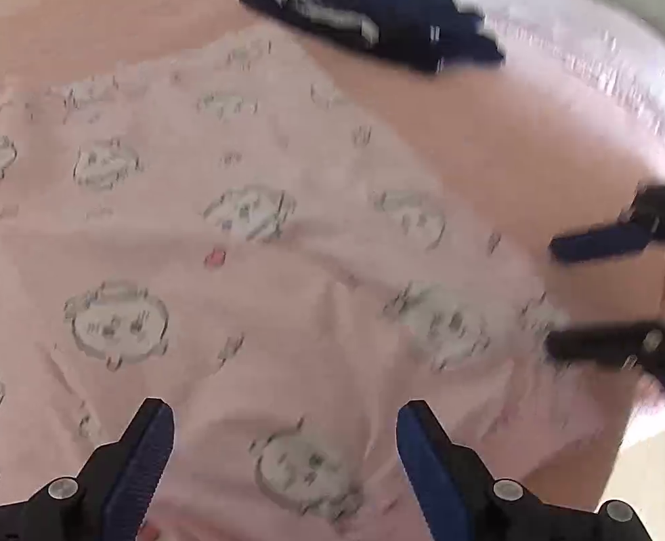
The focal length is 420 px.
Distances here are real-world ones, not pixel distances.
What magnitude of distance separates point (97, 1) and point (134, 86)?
29.5 cm

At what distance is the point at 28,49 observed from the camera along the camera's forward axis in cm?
31.5

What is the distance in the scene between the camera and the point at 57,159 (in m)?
0.221

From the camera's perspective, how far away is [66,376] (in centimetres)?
14.5

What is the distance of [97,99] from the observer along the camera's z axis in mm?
267

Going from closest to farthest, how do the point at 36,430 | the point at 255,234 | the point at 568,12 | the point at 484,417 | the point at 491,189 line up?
the point at 36,430
the point at 484,417
the point at 255,234
the point at 491,189
the point at 568,12

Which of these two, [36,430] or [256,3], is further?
[256,3]

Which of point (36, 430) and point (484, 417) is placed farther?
point (484, 417)

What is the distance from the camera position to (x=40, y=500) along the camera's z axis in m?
0.058

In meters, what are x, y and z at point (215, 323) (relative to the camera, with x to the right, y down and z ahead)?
(-0.051, 0.023, 0.177)

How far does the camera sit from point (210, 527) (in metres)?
0.127

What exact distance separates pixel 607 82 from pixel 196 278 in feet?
1.973

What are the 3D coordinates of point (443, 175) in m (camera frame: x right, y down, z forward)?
(0.077, -0.065, 0.277)

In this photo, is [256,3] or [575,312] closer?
[575,312]

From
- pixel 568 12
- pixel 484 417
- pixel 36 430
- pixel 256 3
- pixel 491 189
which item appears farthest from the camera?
pixel 568 12

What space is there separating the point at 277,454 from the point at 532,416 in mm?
122

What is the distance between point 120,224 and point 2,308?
7.7 cm

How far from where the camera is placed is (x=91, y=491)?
0.065 m

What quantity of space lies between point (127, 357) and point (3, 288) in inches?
3.24

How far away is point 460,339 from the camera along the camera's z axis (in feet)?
0.646

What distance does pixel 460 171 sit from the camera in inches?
11.29

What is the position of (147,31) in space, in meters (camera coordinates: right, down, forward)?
(-0.183, -0.253, 0.353)

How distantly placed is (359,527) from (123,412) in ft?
0.340
